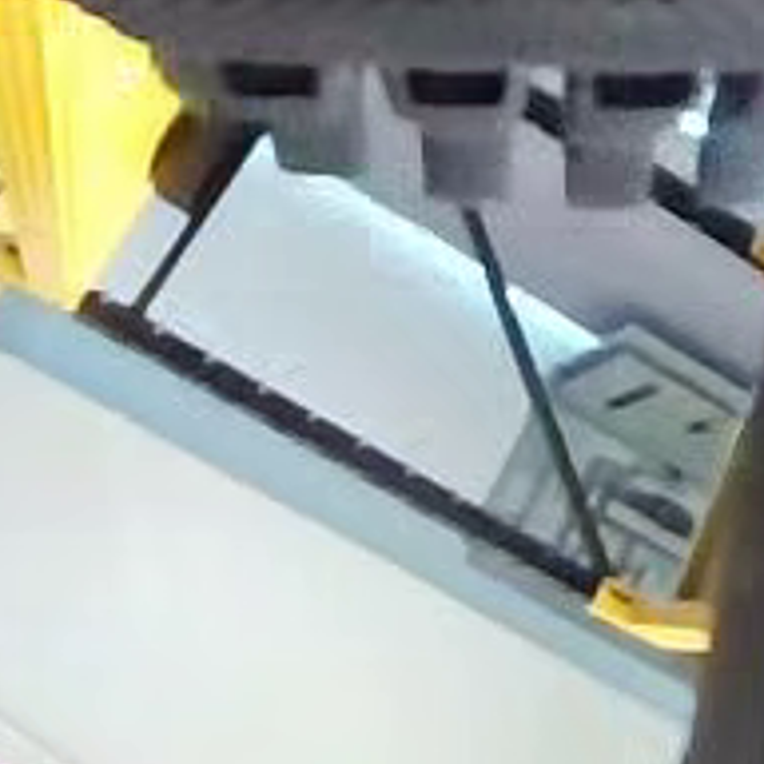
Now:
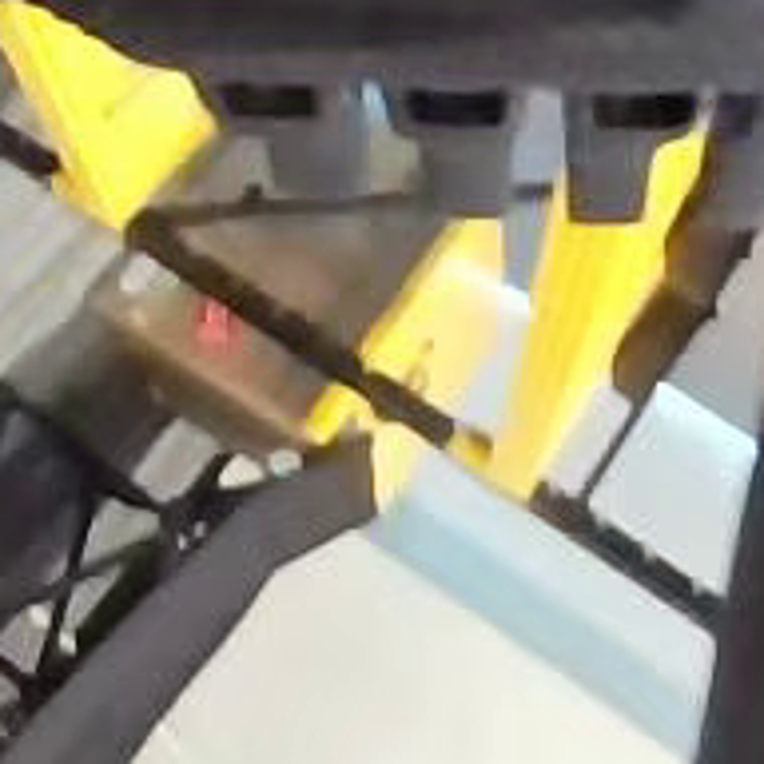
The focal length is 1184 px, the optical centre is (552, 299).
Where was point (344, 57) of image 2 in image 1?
on the gripper
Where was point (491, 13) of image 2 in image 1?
on the gripper
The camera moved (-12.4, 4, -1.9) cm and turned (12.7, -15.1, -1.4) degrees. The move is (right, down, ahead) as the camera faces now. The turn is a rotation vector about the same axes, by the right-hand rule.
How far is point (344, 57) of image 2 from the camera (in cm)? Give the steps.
Same point in image 1: it moves with the camera, so can't triangulate
Depth ≈ 8.0 cm
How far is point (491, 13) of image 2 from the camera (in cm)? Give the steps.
Same point in image 1: it moves with the camera, so can't triangulate
Depth ≈ 6.6 cm
